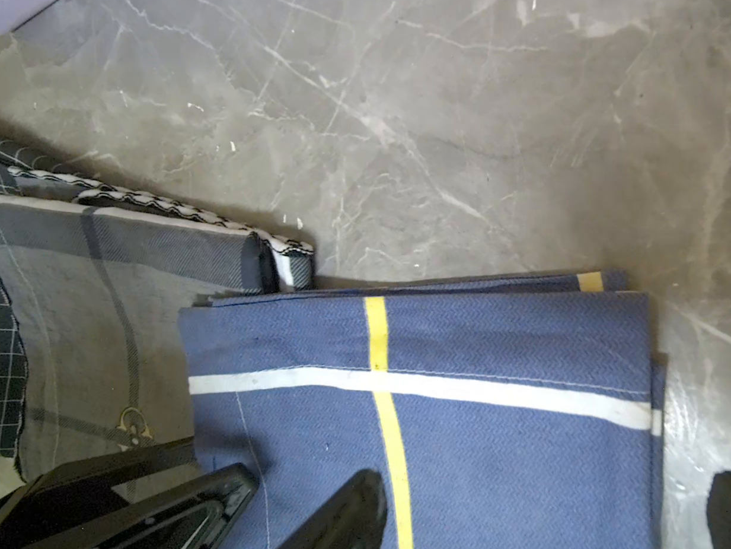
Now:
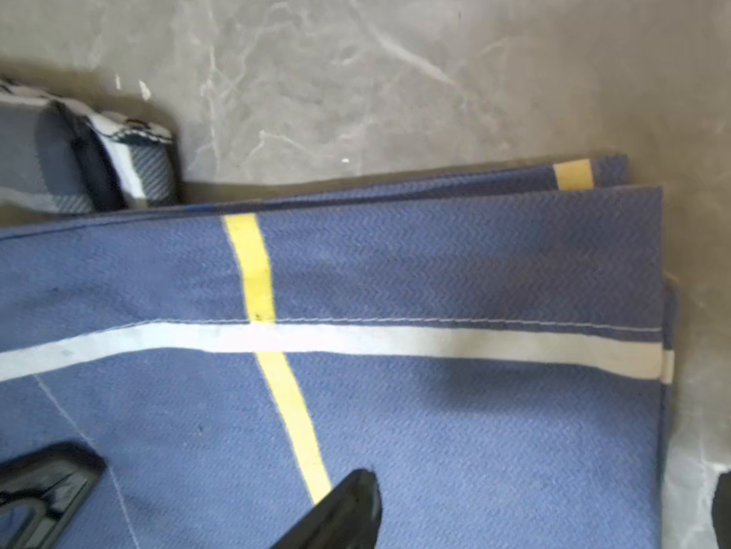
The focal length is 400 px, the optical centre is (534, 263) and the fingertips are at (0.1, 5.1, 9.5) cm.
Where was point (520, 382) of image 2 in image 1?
[550, 427]
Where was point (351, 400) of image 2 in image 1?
[432, 432]
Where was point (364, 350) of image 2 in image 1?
[443, 395]
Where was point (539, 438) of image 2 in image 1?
[564, 473]
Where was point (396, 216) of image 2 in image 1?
[473, 303]
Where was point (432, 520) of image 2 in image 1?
[481, 539]
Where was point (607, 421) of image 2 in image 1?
[613, 462]
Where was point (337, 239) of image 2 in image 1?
[433, 316]
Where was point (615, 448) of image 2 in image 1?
[618, 483]
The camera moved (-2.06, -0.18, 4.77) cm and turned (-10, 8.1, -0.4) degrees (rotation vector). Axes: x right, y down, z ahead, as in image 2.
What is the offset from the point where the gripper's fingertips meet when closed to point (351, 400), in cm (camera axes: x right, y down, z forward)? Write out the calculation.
In image 1: (432, 432)
Lens distortion: small, but non-square pixels can throw off triangulation
Depth ≈ 12.1 cm
Right of the camera ≈ -5.6 cm
Down from the camera ≈ 3.9 cm
From the fingertips = (right, down, depth) - fingertips = (-5.6, 3.9, 12.1) - (0.1, 5.1, 9.5) = (-5.7, -1.2, 2.6) cm
Is that point where the fingertips would close? no
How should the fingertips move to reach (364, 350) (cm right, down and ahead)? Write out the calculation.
In image 1: (443, 395)
Lens distortion: small, but non-square pixels can throw off triangulation
Depth ≈ 11.4 cm
Right of the camera ≈ -4.9 cm
Down from the camera ≈ 2.3 cm
From the fingertips = (right, down, depth) - fingertips = (-4.9, 2.3, 11.4) - (0.1, 5.1, 9.5) = (-5.0, -2.8, 1.9) cm
Is that point where the fingertips would close? no
